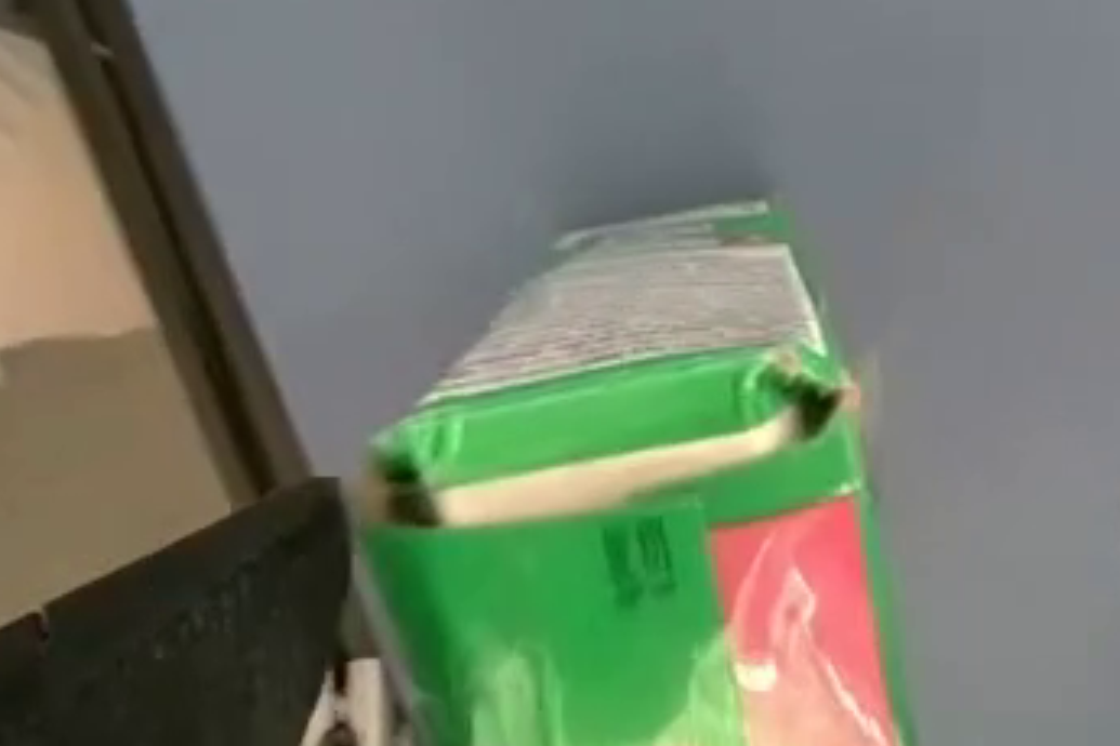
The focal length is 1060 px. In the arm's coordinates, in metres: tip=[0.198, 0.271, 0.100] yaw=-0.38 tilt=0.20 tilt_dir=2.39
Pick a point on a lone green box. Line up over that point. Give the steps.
Lone green box: pixel (641, 637)
Where the gripper would land: (763, 533)
Gap right in the picture ≈ -0.006 m
Gap up in the picture ≈ 0.005 m, ignoring height (the point only appears below the landing spot because of the viewpoint)
Picture right, in the arm's axes = (cos(yaw), sin(yaw)) = (cos(-0.38), sin(-0.38)) = (0.929, -0.371)
Picture up, in the arm's axes = (-sin(yaw), cos(yaw)) = (0.371, 0.929)
Move = gap right * picture right + gap up * picture up = -0.006 * (0.929, -0.371) + 0.005 * (0.371, 0.929) = (-0.004, 0.007) m
Goal = tip + move = (0.198, 0.271) + (-0.004, 0.007) = (0.194, 0.278) m
Length of the move = sqrt((-0.004)^2 + 0.007^2) = 0.008 m
Lined up before moving (within 0.02 m)? 0.008 < 0.02, so yes
